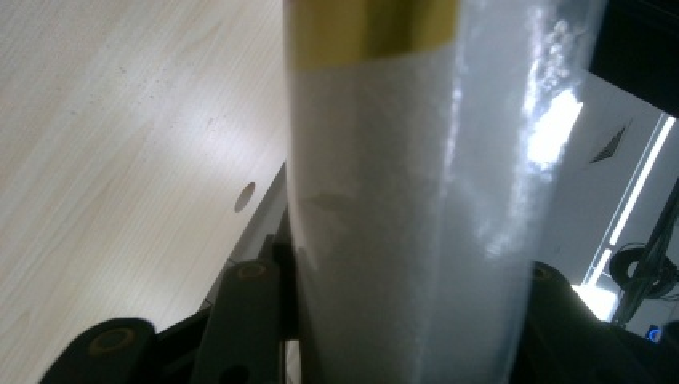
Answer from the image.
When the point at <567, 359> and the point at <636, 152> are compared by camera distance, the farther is the point at <636, 152>.
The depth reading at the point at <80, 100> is 18 cm.
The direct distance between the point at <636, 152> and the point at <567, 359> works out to 307 cm.
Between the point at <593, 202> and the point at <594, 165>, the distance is 27 cm.
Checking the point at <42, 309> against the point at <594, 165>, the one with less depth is the point at <42, 309>.
